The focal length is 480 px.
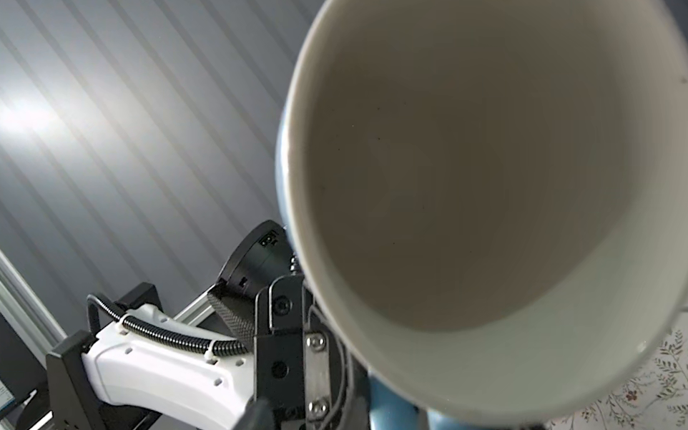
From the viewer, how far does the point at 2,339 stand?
34.84 inches

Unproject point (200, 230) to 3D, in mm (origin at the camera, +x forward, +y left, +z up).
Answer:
(782, 218, -17)

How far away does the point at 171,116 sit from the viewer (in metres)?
0.750

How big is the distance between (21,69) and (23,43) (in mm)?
36

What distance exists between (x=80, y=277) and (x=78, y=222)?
7.9cm

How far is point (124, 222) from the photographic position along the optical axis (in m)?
0.783

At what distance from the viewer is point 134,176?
769 mm

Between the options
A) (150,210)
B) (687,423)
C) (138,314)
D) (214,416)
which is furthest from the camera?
(150,210)

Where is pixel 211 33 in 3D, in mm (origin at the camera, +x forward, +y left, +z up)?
(727, 198, 258)

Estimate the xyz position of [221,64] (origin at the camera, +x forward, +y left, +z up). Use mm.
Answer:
(735, 184, 217)

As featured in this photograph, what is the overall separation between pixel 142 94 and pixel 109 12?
0.394ft

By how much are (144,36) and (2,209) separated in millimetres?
326

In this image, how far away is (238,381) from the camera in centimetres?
33.7

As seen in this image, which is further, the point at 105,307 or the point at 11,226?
the point at 11,226

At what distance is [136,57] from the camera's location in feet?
2.414

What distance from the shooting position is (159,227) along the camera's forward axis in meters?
0.783

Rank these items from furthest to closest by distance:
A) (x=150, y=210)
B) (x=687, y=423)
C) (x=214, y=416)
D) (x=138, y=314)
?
1. (x=150, y=210)
2. (x=687, y=423)
3. (x=138, y=314)
4. (x=214, y=416)

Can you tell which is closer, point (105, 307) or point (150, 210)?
point (105, 307)

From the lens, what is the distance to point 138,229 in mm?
784

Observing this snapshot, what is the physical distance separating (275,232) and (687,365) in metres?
0.494

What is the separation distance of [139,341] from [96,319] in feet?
0.206

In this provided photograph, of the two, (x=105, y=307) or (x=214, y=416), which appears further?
(x=105, y=307)

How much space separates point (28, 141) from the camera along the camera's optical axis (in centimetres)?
76.7
